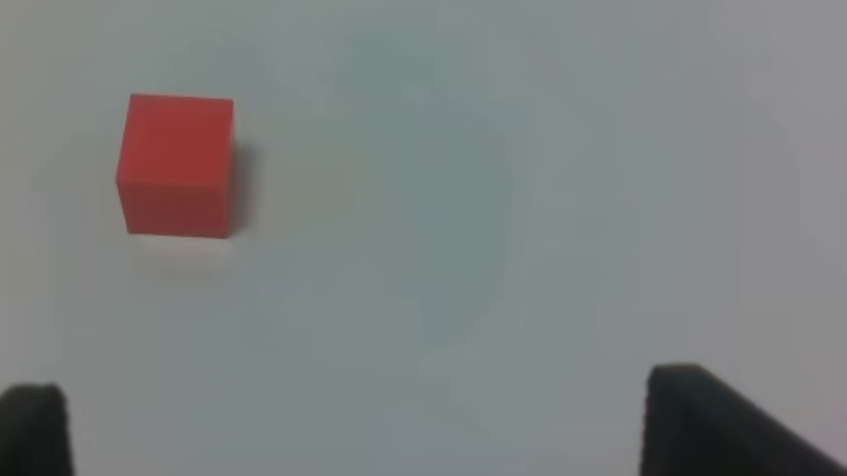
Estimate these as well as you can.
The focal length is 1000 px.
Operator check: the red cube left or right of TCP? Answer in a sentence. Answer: To reach the red cube, the hand has to go left.
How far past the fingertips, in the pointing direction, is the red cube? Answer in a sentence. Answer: The red cube lies ahead of the gripper tips, along the gripper axis, by 0.250 m.
